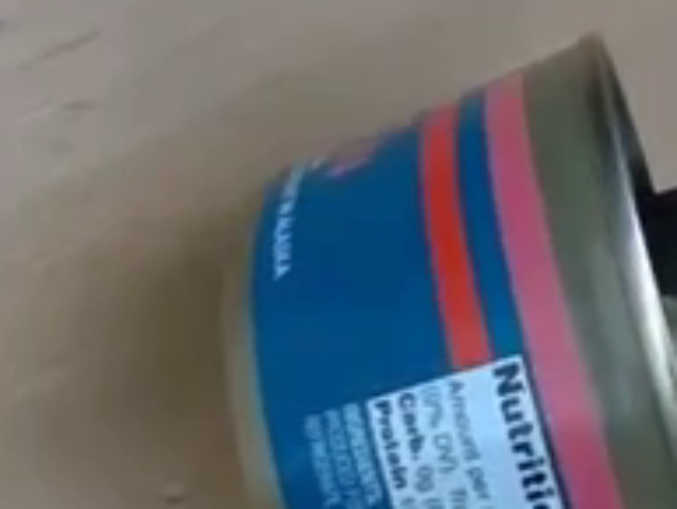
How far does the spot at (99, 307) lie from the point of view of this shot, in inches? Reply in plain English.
The spot at (99, 307) appears at a camera distance of 6.0 in.

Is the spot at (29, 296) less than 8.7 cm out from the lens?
nope

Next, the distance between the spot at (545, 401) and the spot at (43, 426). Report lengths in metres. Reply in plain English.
The distance separating the spot at (545, 401) and the spot at (43, 426) is roughly 0.072 m.

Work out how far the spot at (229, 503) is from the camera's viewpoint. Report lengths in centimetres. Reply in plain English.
From where the picture was taken, the spot at (229, 503) is about 16.6 cm away.

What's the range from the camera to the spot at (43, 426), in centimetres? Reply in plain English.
The depth of the spot at (43, 426) is 14.8 cm.

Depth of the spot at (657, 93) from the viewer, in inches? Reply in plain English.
In camera coordinates, the spot at (657, 93) has a depth of 9.0 in.

